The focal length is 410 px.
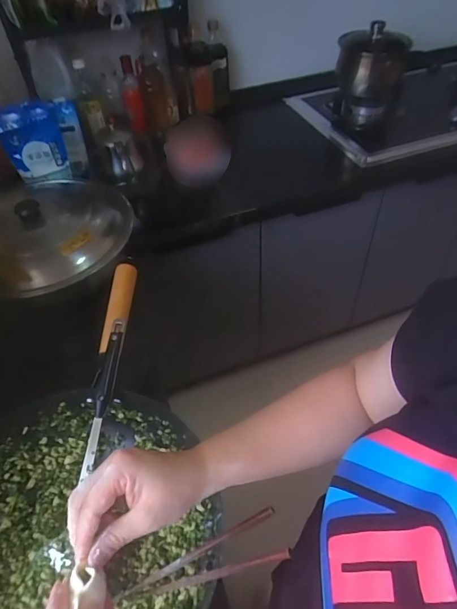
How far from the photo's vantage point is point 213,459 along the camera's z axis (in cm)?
34.4

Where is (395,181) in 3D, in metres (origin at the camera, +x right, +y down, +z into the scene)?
(0.442, -0.325, 1.093)

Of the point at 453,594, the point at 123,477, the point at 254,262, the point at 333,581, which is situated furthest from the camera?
the point at 254,262

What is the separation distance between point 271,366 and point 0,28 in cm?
120.0

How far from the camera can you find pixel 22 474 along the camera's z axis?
538 millimetres

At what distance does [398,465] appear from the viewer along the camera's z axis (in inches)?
9.37

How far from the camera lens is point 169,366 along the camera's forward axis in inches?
51.23

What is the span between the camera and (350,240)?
3.760 feet

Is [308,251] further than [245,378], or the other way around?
[245,378]

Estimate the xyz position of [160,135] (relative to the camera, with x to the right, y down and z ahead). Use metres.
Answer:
(-0.178, -0.445, 1.089)

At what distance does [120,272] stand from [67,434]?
0.24m

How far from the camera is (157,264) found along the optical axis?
981mm

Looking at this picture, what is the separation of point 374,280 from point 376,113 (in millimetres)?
498

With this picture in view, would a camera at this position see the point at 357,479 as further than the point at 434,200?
No

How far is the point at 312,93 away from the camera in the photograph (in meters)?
1.44

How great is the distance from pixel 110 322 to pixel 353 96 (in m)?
1.09

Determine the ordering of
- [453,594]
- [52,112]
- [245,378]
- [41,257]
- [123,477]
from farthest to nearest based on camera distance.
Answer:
[245,378] → [52,112] → [41,257] → [123,477] → [453,594]

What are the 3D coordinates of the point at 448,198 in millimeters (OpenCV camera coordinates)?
(636, -308, 1196)

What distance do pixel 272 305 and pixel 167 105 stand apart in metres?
0.64

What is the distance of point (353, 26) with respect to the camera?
4.585ft

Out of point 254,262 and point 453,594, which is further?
point 254,262

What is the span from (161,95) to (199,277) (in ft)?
1.59

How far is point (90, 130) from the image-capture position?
1.05 m
